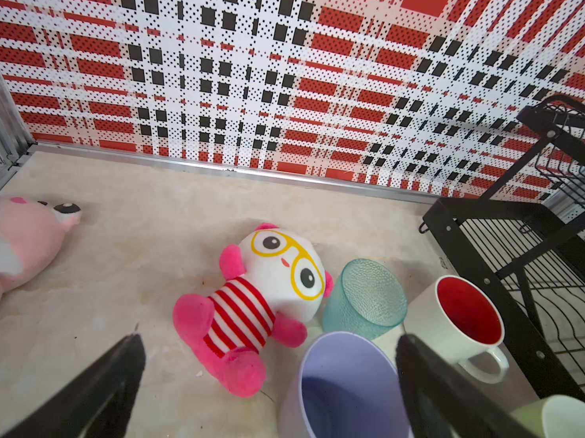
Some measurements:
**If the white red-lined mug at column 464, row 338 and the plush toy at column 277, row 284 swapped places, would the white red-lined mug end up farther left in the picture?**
Yes

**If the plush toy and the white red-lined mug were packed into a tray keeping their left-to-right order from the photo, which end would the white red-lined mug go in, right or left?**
Right

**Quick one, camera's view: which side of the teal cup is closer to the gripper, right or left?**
Left

